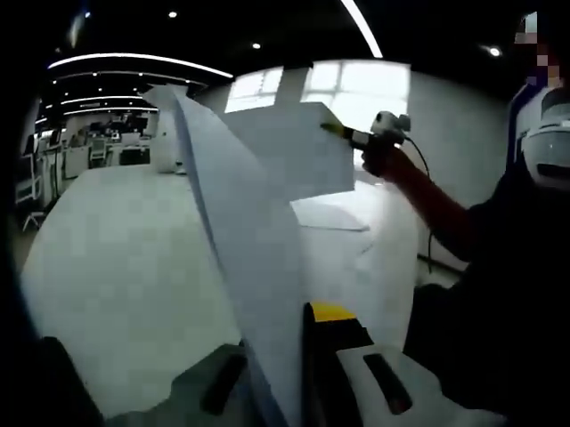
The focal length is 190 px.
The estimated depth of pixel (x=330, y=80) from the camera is 2.53 m.
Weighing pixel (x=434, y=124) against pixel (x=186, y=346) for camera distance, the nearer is pixel (x=186, y=346).
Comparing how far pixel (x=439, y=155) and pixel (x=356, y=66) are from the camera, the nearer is pixel (x=439, y=155).
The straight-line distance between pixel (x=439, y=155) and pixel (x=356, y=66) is 1.90 m.
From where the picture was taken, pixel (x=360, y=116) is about 2.40 m away.
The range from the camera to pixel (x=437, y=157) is 1.89 m.
